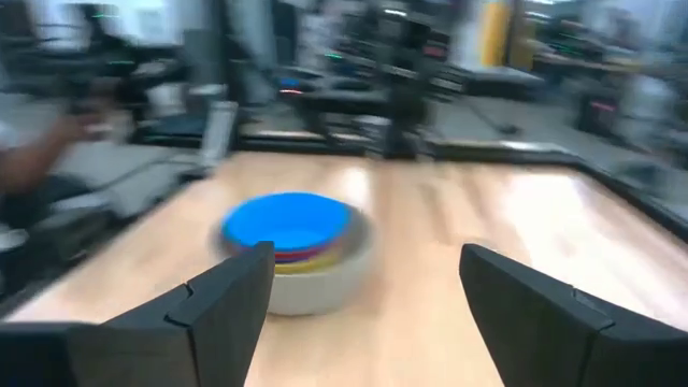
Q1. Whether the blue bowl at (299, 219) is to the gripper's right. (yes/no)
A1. No.

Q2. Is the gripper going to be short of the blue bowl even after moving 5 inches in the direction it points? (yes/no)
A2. Yes.

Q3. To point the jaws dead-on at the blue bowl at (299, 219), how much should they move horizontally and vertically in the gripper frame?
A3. 2.2 inches to the left, 4.0 inches down.

